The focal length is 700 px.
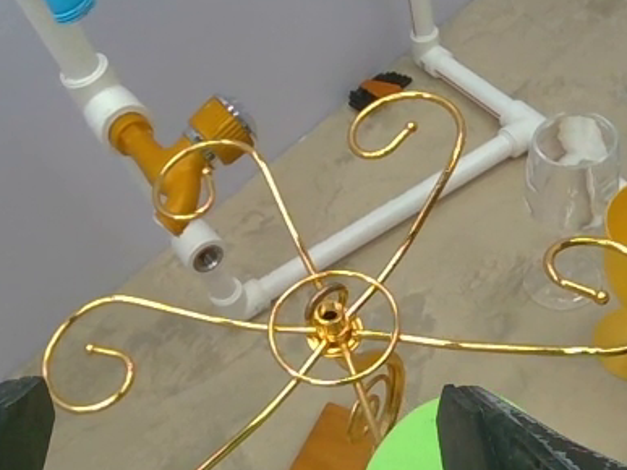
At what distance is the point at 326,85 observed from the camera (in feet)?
2.763

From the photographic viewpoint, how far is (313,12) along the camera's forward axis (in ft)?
2.554

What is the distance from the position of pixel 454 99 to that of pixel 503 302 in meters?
0.283

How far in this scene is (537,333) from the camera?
0.625 metres

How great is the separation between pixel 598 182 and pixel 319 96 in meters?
0.402

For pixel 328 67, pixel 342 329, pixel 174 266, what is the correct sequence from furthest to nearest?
pixel 328 67 → pixel 174 266 → pixel 342 329

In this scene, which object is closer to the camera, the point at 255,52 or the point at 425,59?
the point at 255,52

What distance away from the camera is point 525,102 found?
2.640 feet

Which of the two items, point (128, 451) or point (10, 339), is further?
point (10, 339)

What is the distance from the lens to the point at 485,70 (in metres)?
0.854

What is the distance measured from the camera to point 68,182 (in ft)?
2.202

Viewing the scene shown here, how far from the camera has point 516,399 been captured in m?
0.591

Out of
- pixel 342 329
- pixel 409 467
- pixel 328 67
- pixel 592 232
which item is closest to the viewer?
pixel 409 467

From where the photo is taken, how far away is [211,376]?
26.31 inches

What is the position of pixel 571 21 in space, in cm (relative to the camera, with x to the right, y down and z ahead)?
(30.9, -25.6, 87.1)

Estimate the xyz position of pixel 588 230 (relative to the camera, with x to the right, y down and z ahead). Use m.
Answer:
(0.218, -0.003, 0.568)

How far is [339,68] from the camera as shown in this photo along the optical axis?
0.845 m

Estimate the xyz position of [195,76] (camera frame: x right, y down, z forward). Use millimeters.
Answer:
(-121, -160, 713)

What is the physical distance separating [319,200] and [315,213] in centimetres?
2.0

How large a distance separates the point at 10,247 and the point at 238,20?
320 mm

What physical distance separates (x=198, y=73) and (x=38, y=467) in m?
0.619

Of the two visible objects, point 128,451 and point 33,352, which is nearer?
point 128,451

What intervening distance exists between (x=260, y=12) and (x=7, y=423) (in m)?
0.663
